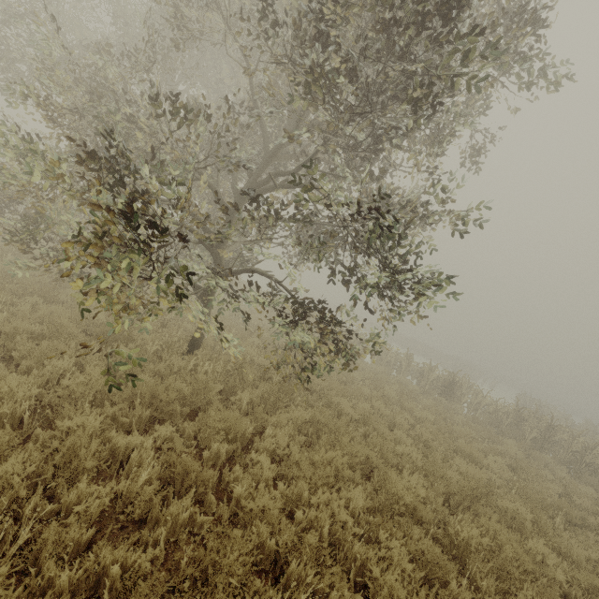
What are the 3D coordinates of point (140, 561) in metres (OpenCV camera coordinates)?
(-1.42, 2.34, 2.67)

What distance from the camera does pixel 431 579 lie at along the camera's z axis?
13.3ft

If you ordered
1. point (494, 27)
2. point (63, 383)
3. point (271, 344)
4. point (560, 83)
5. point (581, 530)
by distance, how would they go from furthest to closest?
1. point (271, 344)
2. point (581, 530)
3. point (560, 83)
4. point (63, 383)
5. point (494, 27)

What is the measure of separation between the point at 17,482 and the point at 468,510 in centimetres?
722

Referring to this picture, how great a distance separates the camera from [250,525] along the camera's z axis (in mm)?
3459

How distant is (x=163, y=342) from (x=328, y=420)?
430cm

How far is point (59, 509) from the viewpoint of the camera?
3014 millimetres

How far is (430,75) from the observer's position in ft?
13.4

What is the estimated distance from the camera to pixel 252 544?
3066mm

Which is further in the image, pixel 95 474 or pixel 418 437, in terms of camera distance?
pixel 418 437

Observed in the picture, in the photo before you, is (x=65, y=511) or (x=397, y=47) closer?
(x=65, y=511)

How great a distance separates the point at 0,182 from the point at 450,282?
11063 mm

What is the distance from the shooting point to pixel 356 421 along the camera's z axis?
8.07m

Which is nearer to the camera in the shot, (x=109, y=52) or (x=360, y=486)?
(x=360, y=486)

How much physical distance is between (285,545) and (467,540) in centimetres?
295

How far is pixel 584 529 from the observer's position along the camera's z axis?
7355mm

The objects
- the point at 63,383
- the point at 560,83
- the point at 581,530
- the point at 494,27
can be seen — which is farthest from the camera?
the point at 581,530

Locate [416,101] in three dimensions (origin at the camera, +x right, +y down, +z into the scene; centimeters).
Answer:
(152, -256, 387)

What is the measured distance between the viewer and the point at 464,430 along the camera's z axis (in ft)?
31.8

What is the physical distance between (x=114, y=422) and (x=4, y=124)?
5648 mm

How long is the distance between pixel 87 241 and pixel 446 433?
10.3 m

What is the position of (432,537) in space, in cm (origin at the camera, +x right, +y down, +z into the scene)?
(219, 391, 491)

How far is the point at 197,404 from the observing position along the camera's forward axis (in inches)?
229
